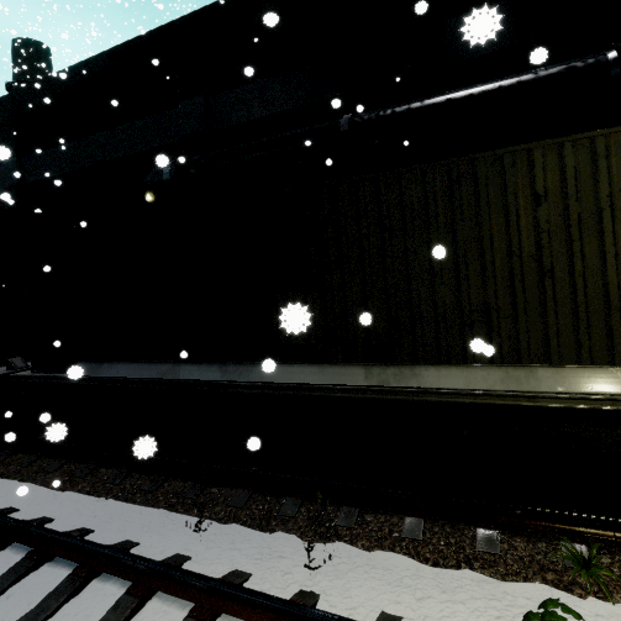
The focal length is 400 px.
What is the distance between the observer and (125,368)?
22.2 ft

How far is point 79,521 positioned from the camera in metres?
5.42

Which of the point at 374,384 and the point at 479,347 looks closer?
the point at 479,347

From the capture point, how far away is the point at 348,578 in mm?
4050

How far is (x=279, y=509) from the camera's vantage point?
534cm

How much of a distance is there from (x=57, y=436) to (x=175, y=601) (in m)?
1.92

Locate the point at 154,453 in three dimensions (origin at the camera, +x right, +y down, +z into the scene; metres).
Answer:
(-2.77, 2.51, 7.30)

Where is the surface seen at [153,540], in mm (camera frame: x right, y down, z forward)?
(-1839, 2660, 4893)

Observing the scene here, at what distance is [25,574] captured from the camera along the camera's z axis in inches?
173

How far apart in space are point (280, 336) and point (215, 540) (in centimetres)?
252

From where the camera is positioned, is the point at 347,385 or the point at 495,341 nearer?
the point at 495,341

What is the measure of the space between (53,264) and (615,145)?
8761 millimetres

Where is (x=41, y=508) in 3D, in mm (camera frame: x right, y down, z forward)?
(-3807, 2754, 5861)

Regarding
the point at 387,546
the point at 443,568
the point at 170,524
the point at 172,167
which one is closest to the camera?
the point at 443,568

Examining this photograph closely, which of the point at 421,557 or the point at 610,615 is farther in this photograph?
the point at 421,557

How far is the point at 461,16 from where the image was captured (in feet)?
27.2

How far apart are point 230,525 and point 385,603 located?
2.25m

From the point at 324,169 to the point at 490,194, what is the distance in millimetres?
5347

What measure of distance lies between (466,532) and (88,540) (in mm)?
4087

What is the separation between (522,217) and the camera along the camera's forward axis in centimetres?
424

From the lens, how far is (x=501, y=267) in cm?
438

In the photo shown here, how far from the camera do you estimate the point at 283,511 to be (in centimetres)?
525

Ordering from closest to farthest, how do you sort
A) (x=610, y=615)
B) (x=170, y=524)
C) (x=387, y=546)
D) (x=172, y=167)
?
1. (x=610, y=615)
2. (x=387, y=546)
3. (x=170, y=524)
4. (x=172, y=167)
